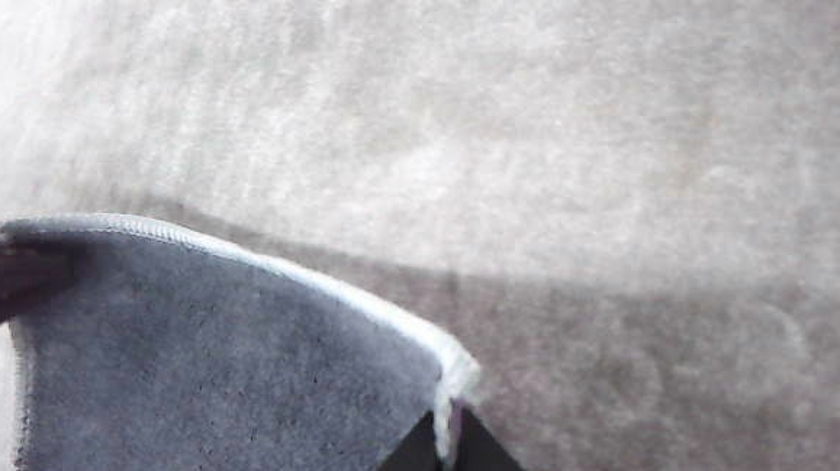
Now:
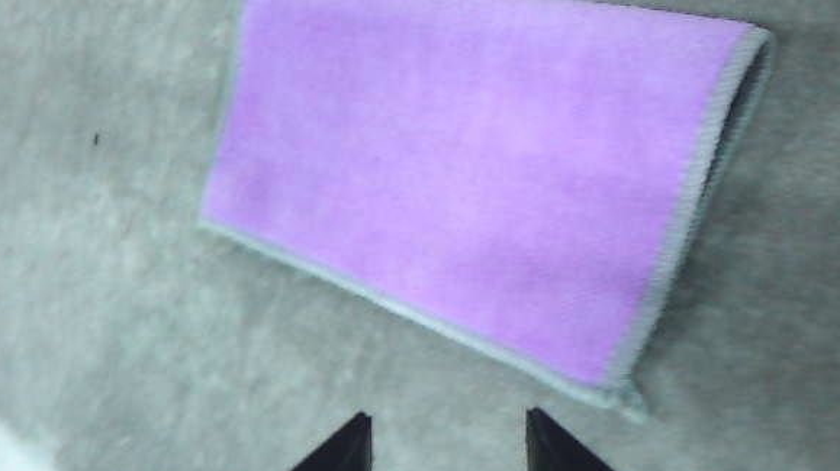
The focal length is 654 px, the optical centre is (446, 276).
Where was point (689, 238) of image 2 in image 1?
out of view
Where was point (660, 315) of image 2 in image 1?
out of view
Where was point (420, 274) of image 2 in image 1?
out of view
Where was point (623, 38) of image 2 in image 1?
out of view
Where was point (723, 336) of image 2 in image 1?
out of view
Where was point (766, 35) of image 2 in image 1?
out of view
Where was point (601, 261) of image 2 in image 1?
out of view
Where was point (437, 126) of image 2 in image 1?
out of view
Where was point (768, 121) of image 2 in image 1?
out of view
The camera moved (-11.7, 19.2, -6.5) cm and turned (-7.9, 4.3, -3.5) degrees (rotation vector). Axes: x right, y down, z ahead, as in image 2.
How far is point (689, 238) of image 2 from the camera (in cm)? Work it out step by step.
Same point in image 1: out of view, so can't triangulate
Depth by eye: about 20.0 cm
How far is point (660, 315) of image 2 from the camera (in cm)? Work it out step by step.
Same point in image 1: out of view, so can't triangulate
Depth by eye: about 20.5 cm
